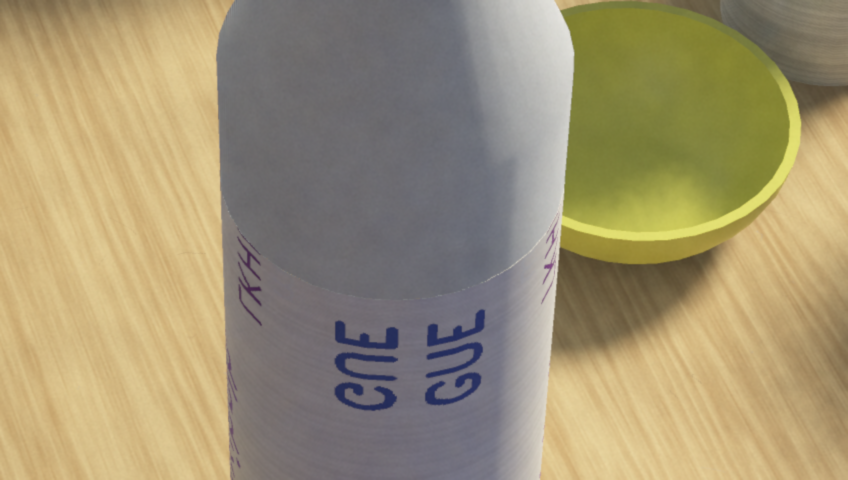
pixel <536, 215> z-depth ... 68.7 centimeters
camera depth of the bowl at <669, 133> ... 92.0 centimeters
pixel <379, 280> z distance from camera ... 67.9 centimeters
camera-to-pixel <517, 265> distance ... 69.2 centimeters
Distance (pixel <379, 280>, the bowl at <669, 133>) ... 25.7 centimeters
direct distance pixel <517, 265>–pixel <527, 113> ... 4.3 centimeters
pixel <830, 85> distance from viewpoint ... 94.0 centimeters
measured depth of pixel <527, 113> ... 66.3 centimeters
